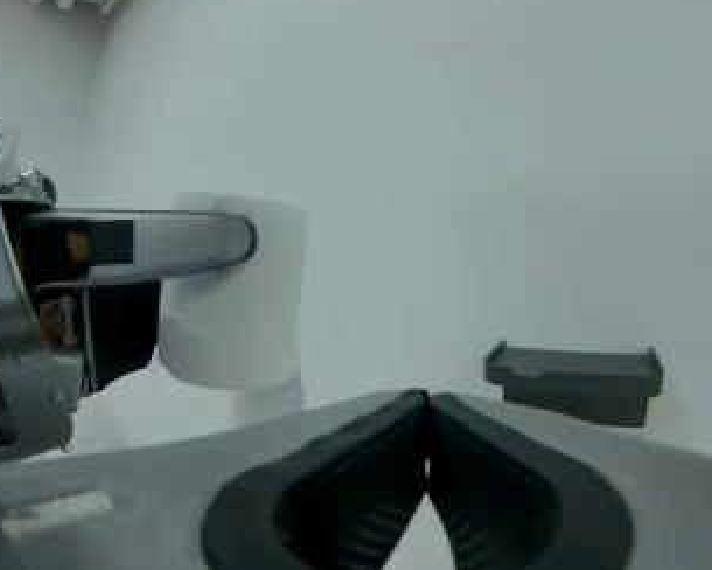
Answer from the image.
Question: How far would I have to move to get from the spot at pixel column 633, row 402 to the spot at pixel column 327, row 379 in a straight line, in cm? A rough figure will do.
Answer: roughly 45 cm

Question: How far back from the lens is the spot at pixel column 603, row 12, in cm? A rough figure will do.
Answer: roughly 28 cm

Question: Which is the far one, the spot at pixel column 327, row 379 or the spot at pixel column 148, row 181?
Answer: the spot at pixel column 148, row 181

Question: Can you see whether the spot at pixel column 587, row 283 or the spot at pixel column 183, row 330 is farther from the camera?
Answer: the spot at pixel column 587, row 283

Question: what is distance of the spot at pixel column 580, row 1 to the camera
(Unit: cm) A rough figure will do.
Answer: roughly 29 cm

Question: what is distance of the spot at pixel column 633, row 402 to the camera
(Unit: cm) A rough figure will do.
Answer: roughly 30 cm

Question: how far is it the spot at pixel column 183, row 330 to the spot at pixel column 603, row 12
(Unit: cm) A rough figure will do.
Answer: roughly 53 cm

